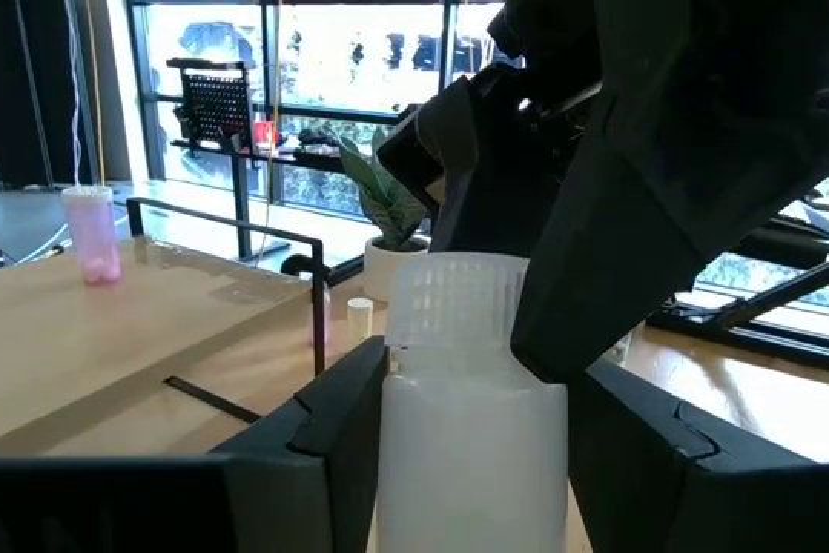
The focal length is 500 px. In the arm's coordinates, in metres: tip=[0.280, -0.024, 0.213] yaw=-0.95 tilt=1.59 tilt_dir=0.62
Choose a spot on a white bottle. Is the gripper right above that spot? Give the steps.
White bottle: at (470, 406)
Where the gripper would land: below the picture
Offset right in the picture ≈ -0.004 m
Offset up in the picture ≈ -0.028 m (measured parallel to the ground, though from here the point appears above the landing spot)
Picture right, in the arm's axes = (cos(yaw), sin(yaw)) = (cos(-0.95), sin(-0.95)) = (0.582, -0.813)
Picture up, in the arm's axes = (-sin(yaw), cos(yaw)) = (0.813, 0.582)
Move = offset right × picture right + offset up × picture up = -0.004 × (0.582, -0.813) + (-0.028) × (0.813, 0.582) = (-0.025, -0.013) m
New position = tip + move = (0.280, -0.024) + (-0.025, -0.013) = (0.255, -0.037) m
Length of the move = √((-0.025)² + (-0.013)²) = 0.028 m
Lined up (within 0.02 m)? 0.028 ≥ 0.02, so no
